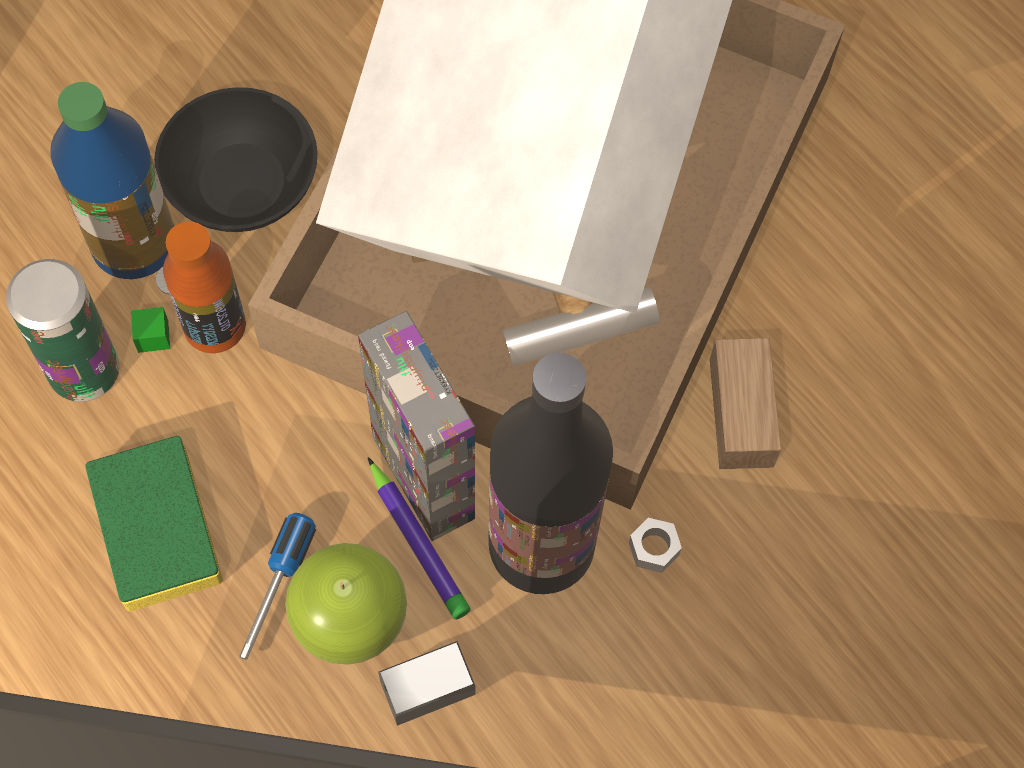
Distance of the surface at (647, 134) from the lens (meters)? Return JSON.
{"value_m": 1.15}

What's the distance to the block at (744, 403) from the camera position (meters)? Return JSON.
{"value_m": 1.30}

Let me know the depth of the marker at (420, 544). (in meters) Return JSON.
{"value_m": 1.28}

